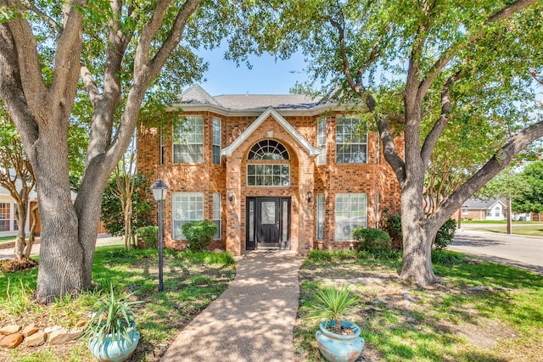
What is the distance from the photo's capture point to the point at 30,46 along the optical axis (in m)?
4.34

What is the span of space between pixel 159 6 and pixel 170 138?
20.2ft

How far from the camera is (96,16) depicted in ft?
12.8

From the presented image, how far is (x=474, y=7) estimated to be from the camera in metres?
5.01

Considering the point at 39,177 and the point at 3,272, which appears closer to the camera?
the point at 39,177

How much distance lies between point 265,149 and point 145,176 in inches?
227

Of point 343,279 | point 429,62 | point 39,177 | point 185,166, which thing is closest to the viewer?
point 39,177

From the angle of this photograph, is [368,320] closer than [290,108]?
Yes

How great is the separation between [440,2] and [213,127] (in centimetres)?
892

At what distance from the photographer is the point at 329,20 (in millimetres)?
8234

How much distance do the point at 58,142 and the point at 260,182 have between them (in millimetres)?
7629

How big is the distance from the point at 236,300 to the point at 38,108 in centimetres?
543

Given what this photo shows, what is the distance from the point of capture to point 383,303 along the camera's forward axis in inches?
225

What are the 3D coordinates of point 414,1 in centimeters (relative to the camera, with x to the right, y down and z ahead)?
(298, -374, 523)

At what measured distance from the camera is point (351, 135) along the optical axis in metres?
10.9

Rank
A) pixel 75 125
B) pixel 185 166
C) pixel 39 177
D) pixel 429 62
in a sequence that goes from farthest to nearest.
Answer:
pixel 185 166
pixel 75 125
pixel 429 62
pixel 39 177

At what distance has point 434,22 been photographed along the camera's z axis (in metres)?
5.21

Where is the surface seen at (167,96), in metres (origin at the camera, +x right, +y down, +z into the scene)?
(-3.96, -3.23, 9.57)

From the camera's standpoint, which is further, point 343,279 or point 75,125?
point 75,125

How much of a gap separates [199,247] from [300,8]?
935 cm

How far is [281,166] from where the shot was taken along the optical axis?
1149 centimetres

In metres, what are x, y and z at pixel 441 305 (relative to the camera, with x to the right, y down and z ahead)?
(3.84, 2.81, 5.67)

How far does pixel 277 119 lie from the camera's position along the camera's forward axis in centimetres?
1048
